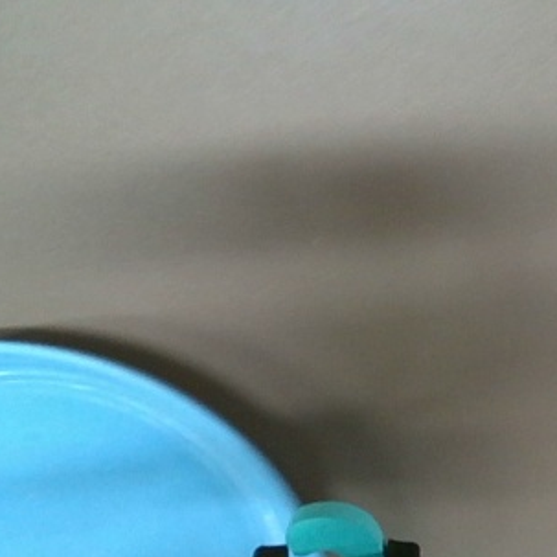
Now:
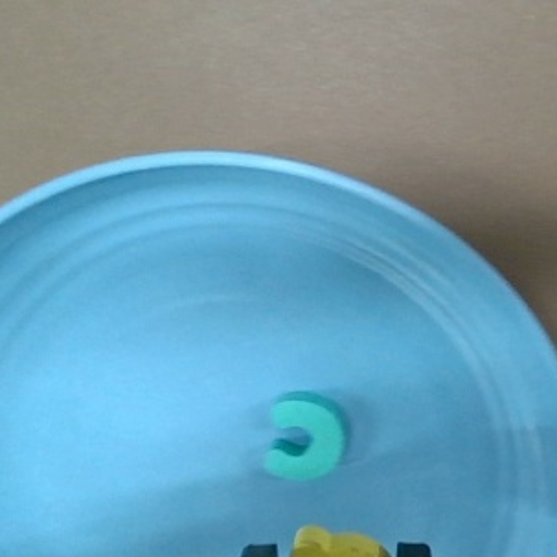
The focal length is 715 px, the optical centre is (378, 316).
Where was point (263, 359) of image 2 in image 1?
[79, 485]
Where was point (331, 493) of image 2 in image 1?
out of view
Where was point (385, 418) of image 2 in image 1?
[179, 539]
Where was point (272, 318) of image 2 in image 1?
[88, 456]
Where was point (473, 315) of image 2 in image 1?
[247, 476]
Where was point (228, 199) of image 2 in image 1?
[49, 368]
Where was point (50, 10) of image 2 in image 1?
out of view
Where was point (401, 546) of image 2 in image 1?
on the gripper
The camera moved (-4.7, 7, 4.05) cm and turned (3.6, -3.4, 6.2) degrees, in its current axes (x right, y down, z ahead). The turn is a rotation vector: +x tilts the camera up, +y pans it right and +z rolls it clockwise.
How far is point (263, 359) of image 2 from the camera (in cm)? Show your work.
Match in image 1: (79, 485)
Lens distortion: small
Corrected for the turn = (79, 485) rotated by (-3.6, 3.4, -6.2) degrees = (145, 558)
Parallax in y = 558 - 359 = 199 px
Pixels from centre = 558 - 316 = 242 px
Depth = (focal length * move down - pixels from centre * move ahead) / parallax = (715 * 7 - 242 * 4.05) / 199 = (5005 - 980.1) / 199 = 4024.9 / 199 = 20.2 cm
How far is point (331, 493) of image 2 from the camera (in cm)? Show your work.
Match in image 1: out of view, so can't triangulate
Estimated depth ≈ 21.1 cm
